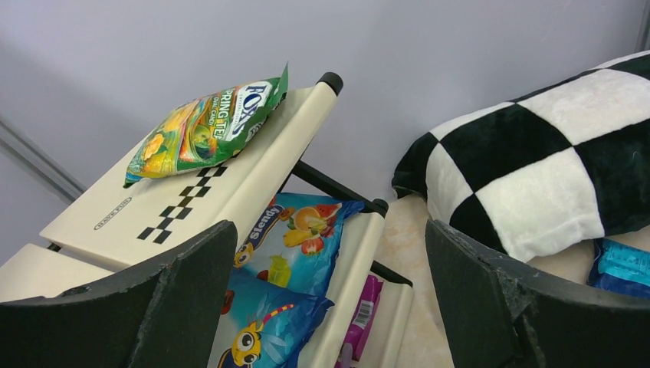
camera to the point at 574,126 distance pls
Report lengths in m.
0.488
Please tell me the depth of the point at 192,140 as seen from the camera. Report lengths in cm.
30.4
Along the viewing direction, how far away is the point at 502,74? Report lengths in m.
0.715
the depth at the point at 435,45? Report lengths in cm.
64.2
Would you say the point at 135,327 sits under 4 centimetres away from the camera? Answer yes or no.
No.
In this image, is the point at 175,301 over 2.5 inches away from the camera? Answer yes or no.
Yes.
